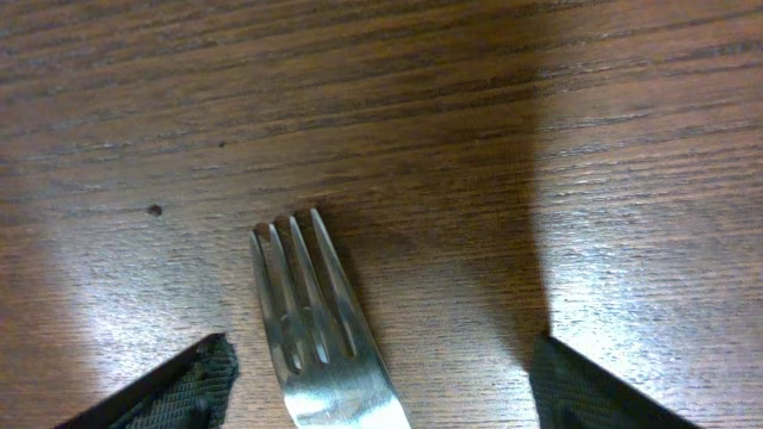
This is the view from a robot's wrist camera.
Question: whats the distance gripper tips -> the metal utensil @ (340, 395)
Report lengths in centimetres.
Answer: 1.3

